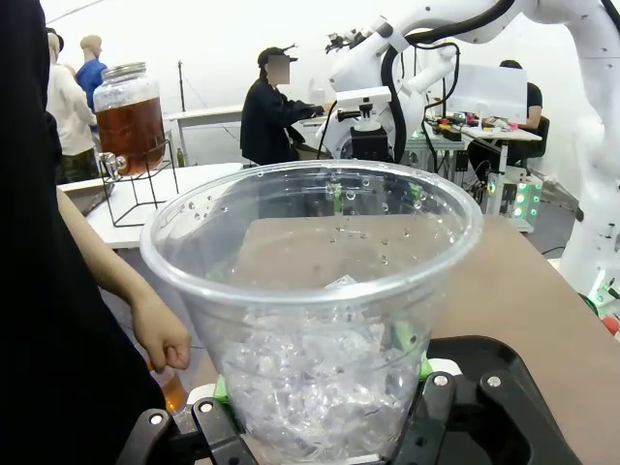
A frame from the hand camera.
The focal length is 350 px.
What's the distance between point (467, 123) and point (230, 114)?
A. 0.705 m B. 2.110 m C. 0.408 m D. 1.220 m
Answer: B. 2.110 m
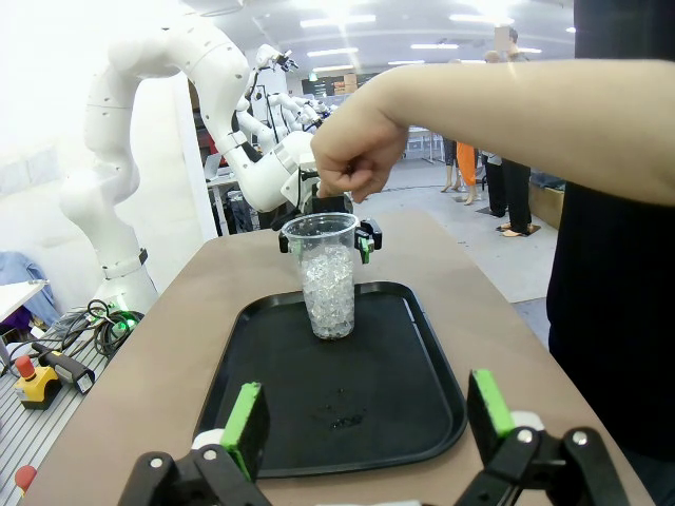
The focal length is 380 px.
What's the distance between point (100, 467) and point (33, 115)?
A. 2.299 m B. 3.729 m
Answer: A. 2.299 m
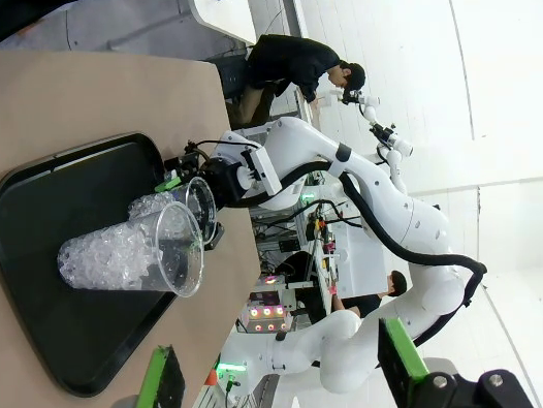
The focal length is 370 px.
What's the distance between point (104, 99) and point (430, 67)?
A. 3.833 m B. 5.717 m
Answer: A. 3.833 m
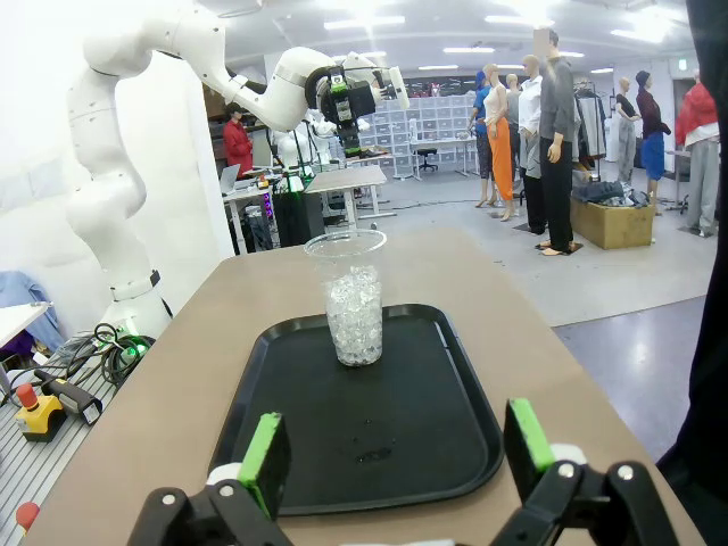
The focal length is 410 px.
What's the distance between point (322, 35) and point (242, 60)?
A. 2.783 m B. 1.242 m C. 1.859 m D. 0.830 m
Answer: B. 1.242 m
